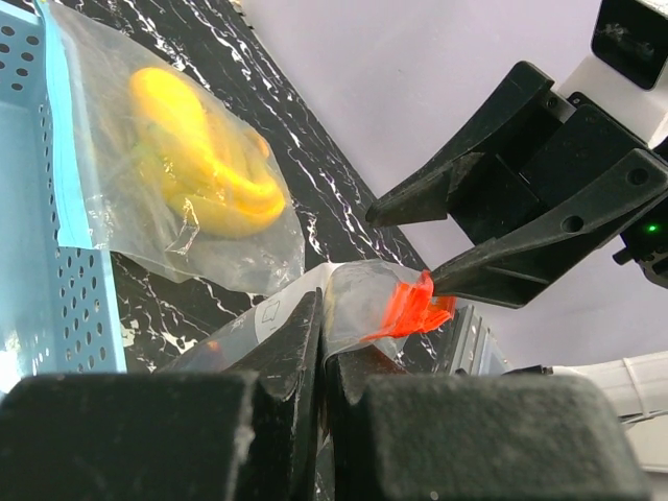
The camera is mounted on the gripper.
<question>Checking: how far is pixel (424, 192) from my camera right now? Measure in inches. Roughly is fine.</question>
<answer>9 in, roughly.</answer>
<question>How much distance separates the camera from pixel (335, 79)? Measure in inches. Roughly is fine.</question>
<answer>That's 30 in.</answer>
<question>If you measured from the camera, would pixel (388, 139) or pixel (36, 184) be closer?</question>
<answer>Pixel (36, 184), by the look of it.</answer>
<question>So how far away from us is pixel (436, 209) in this picture? Measure in inches. Roughly is fine.</question>
<answer>About 9 in from the camera.</answer>
<question>Tell me how far into the scene pixel (598, 358) sits, measured from the camera. Measure in inches. Roughly is fine.</question>
<answer>30 in, roughly.</answer>
